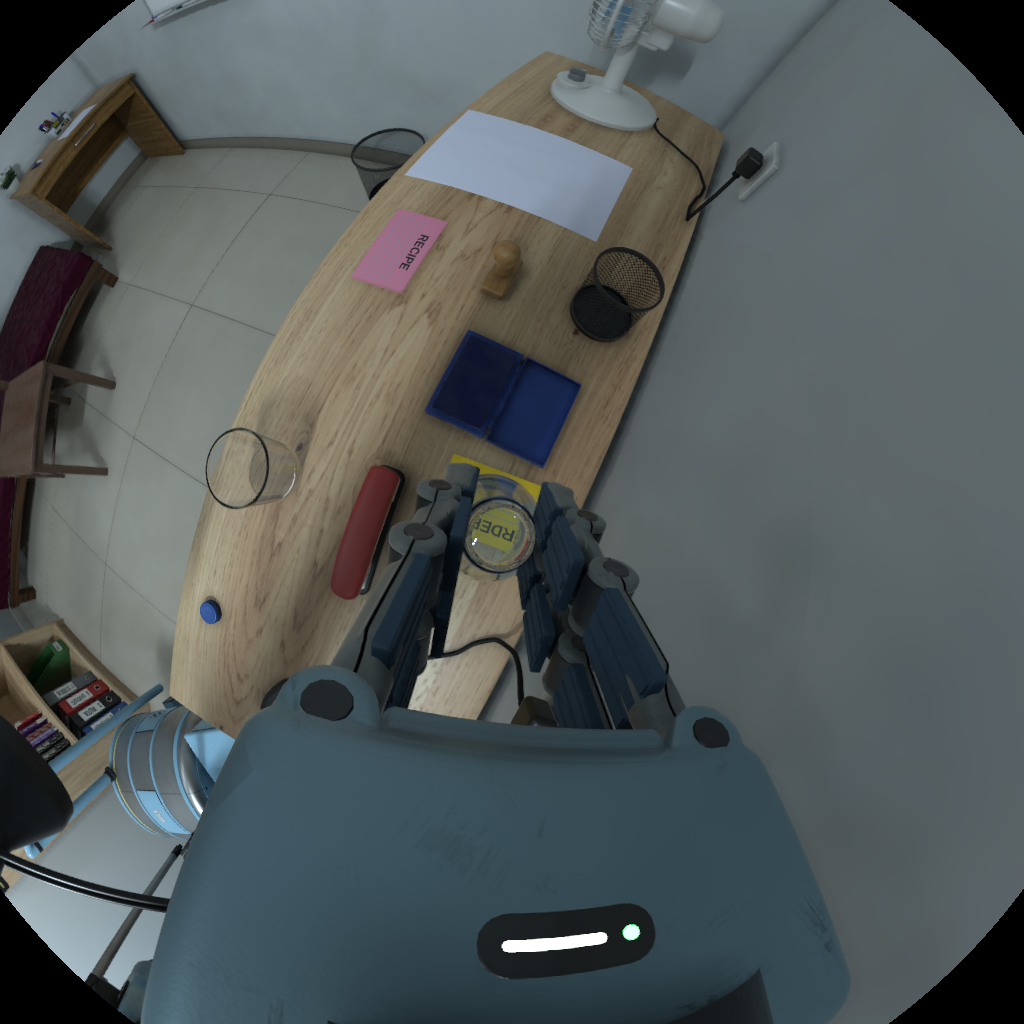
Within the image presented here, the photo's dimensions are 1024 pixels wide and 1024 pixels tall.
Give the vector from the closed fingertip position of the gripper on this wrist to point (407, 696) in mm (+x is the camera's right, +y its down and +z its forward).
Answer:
(-22, 34, -59)

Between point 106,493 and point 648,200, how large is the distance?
6.962ft

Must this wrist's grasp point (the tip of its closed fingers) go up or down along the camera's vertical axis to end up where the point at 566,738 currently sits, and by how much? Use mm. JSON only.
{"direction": "down", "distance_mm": 22}

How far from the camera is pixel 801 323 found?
0.181 meters

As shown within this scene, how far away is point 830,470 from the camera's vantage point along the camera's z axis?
0.443 ft

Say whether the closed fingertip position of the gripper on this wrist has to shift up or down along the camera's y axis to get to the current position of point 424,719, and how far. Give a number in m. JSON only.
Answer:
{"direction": "down", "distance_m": 0.017}

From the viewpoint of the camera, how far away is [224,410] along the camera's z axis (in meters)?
1.086

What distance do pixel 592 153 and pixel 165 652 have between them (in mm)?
2103

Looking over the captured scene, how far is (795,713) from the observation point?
10.4 centimetres

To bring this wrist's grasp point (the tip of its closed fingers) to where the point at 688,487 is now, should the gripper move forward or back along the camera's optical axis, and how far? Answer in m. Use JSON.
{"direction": "forward", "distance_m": 0.112}

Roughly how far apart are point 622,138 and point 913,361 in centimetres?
67.3

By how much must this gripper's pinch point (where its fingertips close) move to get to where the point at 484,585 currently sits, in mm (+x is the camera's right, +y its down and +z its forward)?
(-27, 70, 282)

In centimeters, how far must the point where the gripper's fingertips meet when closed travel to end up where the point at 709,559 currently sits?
13.4

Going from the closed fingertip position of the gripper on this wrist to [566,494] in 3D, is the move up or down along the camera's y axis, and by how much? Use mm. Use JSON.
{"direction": "up", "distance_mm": 20}

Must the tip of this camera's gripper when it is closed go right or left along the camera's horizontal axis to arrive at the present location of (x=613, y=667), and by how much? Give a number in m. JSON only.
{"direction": "right", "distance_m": 0.028}

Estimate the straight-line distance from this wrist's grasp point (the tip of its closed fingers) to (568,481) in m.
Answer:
0.301

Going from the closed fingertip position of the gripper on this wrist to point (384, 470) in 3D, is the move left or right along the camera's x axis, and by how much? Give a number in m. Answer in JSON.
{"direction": "left", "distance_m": 0.124}

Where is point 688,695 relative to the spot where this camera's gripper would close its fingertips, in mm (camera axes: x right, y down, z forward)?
(95, 81, 19)

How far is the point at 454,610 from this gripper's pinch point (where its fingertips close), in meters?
0.303

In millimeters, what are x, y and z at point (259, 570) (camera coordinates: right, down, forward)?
(-309, 71, 395)
